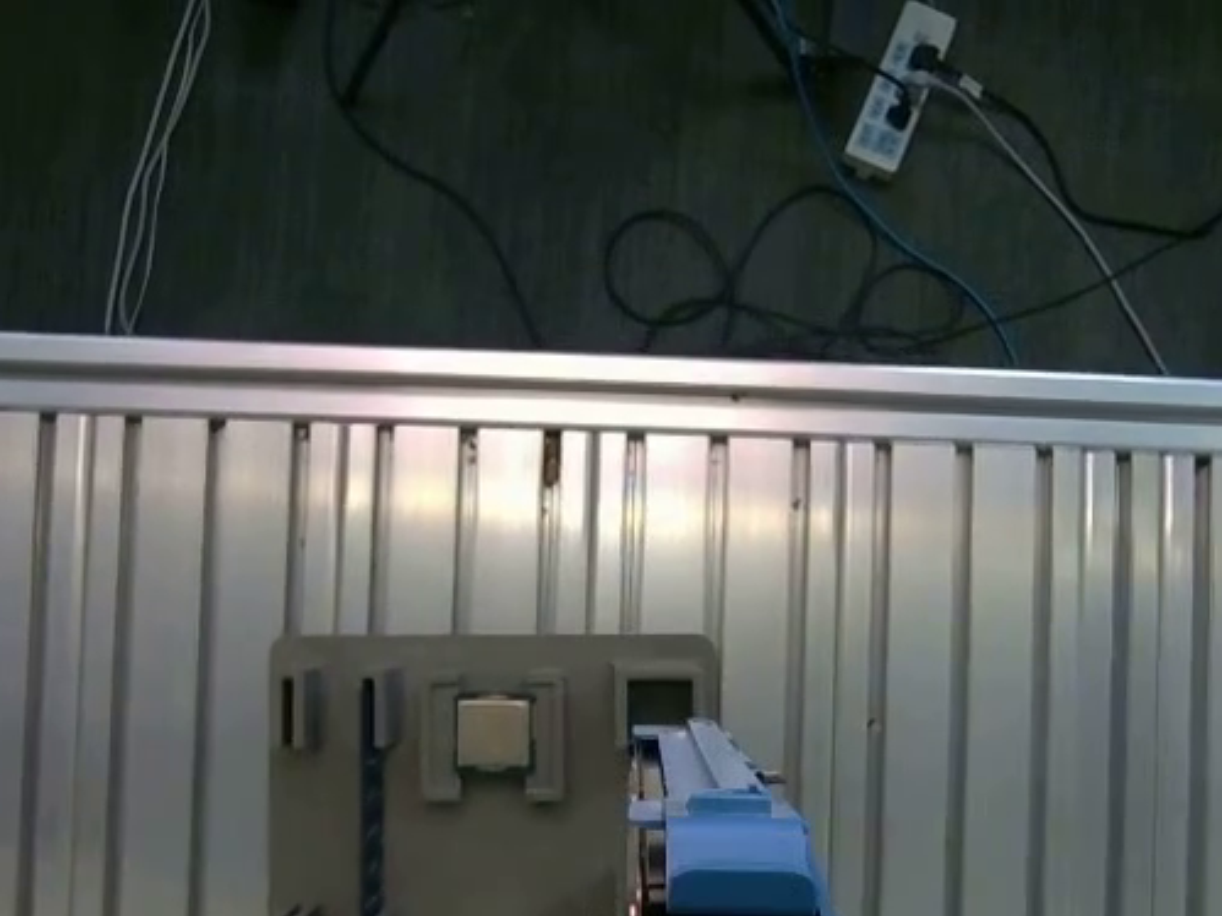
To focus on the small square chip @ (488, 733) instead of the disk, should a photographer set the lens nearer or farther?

farther

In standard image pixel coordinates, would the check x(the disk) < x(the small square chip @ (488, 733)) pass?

no

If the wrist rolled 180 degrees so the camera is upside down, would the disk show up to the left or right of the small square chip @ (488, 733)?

left

